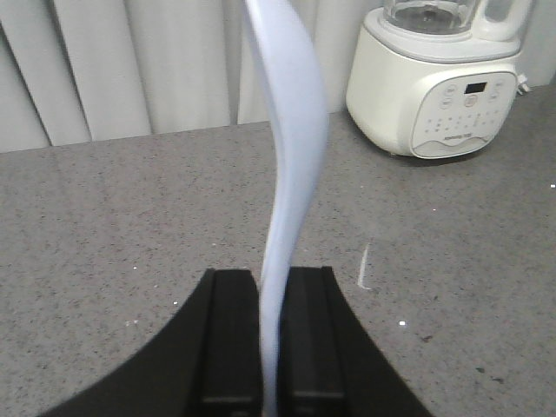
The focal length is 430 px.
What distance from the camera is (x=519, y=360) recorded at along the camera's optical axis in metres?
0.425

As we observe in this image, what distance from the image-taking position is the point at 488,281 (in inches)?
19.50

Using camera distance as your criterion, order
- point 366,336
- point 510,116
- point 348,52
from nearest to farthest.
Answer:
point 366,336 < point 348,52 < point 510,116

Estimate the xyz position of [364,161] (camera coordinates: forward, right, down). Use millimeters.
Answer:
(659, 148, -47)

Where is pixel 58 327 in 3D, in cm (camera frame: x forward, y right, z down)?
(44.3, -21.5, 13.9)

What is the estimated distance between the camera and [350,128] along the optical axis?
0.727m

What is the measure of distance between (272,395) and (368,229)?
0.482m

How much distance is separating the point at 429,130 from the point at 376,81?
4.01 inches

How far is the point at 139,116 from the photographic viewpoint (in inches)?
26.94

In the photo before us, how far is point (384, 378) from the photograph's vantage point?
0.074 metres

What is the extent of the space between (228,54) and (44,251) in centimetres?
38.1

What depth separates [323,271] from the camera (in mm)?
108

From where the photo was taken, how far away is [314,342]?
85 mm

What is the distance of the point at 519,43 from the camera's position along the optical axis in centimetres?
58.8

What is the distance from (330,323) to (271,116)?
0.046 m

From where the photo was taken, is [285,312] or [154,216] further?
[154,216]

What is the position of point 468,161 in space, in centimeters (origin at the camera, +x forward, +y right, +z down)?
(66.3, 30.8, -4.7)

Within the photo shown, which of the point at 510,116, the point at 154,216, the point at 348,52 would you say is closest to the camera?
the point at 154,216

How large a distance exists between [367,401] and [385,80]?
1.894 feet

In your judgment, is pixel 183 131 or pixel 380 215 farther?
pixel 183 131

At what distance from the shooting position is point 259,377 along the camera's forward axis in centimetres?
7.7

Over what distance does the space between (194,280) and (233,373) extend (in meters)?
0.424
